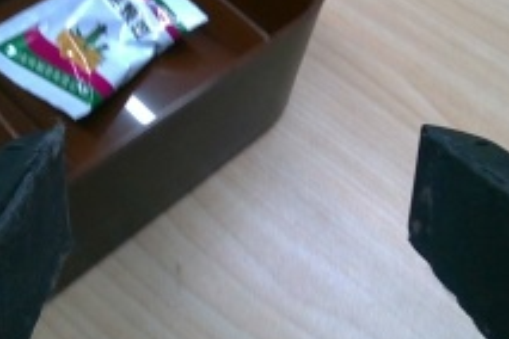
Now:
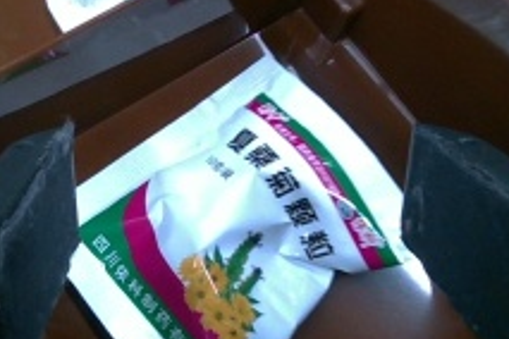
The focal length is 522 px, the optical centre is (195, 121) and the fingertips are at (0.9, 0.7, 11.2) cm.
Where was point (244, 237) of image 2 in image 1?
[95, 24]
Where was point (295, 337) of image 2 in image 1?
[133, 78]
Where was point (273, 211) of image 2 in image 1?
[112, 13]
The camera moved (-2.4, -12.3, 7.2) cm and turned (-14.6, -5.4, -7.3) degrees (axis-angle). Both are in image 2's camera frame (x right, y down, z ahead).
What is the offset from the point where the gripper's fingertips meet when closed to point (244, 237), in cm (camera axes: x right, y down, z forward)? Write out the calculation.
Same point in image 1: (95, 24)
Lens distortion: small
With the camera's turn undone = (95, 24) rotated by (14.6, 5.4, 7.3) degrees = (162, -131)
Parallax in y = -131 − 237 = -368 px
Pixels from centre = -131 − 121 = -252 px
Depth = (focal length × move down − pixels from centre × move ahead) / parallax = (522 × (-12.3) − (-252) × 7.2) / (-368) = (-6420.6 − (-1814.4)) / (-368) = -4606.2 / (-368) = 12.5 cm
Right of the camera = (x − centre x) × depth / focal length = (244 − 195) × 12.5 / 522 = 1.2 cm
Down from the camera = (y − centre y) × depth / focal length = (237 − 121) × 12.5 / 522 = 2.8 cm
Offset = (right, down, depth) − fingertips = (1.2, 2.8, 12.5) − (0.9, 0.7, 11.2) = (0.3, 2.1, 1.3) cm
If I closed now, would that point be between the fingertips? no
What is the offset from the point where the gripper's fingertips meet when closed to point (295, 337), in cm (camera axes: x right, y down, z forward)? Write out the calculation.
Same point in image 1: (133, 78)
Lens distortion: small
With the camera's turn undone = (133, 78) rotated by (14.6, 5.4, 7.3) degrees = (196, -66)
Parallax in y = -66 − 337 = -403 px
Pixels from centre = -66 − 121 = -187 px
Depth = (focal length × move down − pixels from centre × move ahead) / parallax = (522 × (-12.3) − (-187) × 7.2) / (-403) = (-6420.6 − (-1346.4)) / (-403) = -5074.2 / (-403) = 12.6 cm
Right of the camera = (x − centre x) × depth / focal length = (295 − 195) × 12.6 / 522 = 2.4 cm
Down from the camera = (y − centre y) × depth / focal length = (337 − 121) × 12.6 / 522 = 5.2 cm
Offset = (right, down, depth) − fingertips = (2.4, 5.2, 12.6) − (0.9, 0.7, 11.2) = (1.5, 4.5, 1.4) cm
If I closed now, would that point be between the fingertips? no
